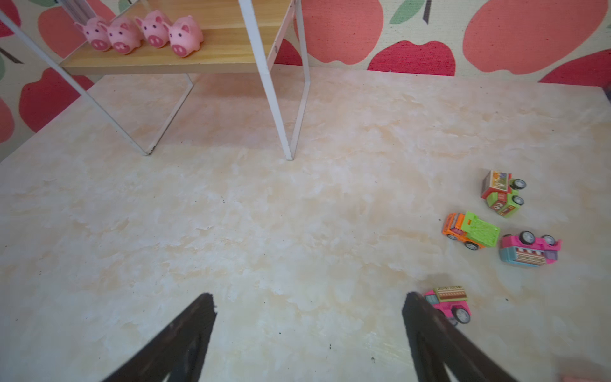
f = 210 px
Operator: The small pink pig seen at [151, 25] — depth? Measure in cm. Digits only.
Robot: 25.9
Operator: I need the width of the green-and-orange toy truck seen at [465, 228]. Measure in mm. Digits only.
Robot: 35
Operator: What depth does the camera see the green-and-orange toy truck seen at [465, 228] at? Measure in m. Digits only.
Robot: 0.253
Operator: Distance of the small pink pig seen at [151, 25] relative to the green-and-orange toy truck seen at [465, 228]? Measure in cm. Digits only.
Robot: 44.2
